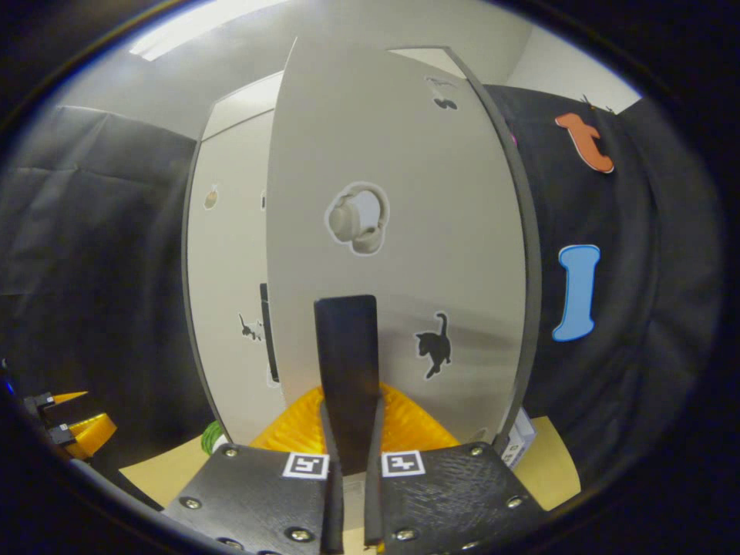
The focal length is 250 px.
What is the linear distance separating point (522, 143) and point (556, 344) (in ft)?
2.164

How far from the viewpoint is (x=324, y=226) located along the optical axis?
0.537 ft

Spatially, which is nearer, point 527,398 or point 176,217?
point 527,398

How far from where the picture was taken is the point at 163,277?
0.698 meters

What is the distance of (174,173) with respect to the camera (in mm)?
715

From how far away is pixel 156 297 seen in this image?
0.657 metres

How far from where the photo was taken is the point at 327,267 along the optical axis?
163mm

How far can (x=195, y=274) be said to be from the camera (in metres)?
0.378

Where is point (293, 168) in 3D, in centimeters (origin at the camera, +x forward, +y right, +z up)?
(16.0, -5.5, 9.2)

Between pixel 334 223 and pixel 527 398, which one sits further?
pixel 527 398

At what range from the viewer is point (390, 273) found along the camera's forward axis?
6.90 inches

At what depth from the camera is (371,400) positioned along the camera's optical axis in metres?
0.122

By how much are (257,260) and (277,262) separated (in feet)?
0.641

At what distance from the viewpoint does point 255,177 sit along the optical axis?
0.314 metres

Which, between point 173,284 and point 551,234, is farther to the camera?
point 173,284

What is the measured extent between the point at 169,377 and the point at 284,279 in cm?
96.8

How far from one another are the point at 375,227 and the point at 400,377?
126 millimetres

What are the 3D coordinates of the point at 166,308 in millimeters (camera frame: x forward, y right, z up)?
(698, -776, -131)

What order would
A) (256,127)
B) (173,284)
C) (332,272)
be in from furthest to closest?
(173,284), (256,127), (332,272)

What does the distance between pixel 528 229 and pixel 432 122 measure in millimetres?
162

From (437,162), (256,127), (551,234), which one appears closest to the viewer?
(437,162)

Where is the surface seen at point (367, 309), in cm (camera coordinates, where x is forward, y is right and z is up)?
(12.6, -0.1, -1.9)

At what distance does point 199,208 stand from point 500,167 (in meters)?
0.477
